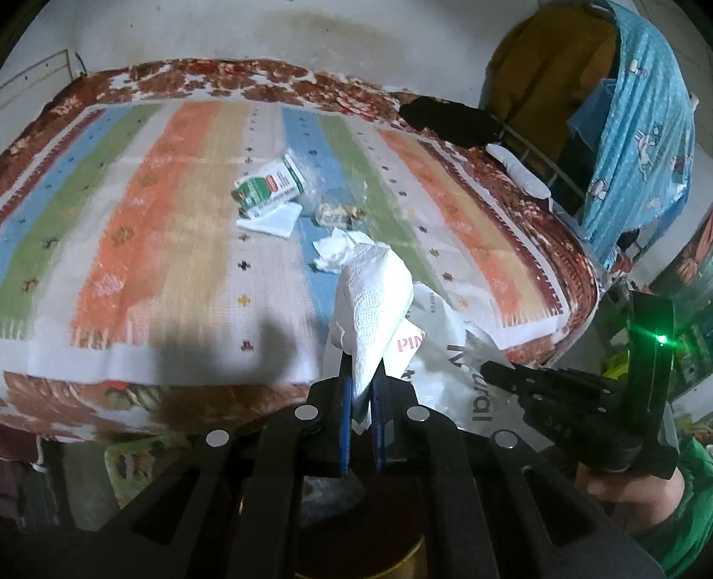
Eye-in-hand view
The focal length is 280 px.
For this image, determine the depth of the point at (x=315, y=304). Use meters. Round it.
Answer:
It's roughly 0.34 meters from the lens.
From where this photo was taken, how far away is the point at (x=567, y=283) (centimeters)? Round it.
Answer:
The camera is 63 centimeters from the point at (x=567, y=283).
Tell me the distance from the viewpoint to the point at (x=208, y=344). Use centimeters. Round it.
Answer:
26 centimeters, roughly.
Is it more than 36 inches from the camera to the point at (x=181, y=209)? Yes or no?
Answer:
No.
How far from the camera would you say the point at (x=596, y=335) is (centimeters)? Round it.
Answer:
Roughly 177 centimeters from the viewpoint.
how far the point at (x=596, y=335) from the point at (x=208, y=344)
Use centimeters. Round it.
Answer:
They're about 270 centimeters apart.
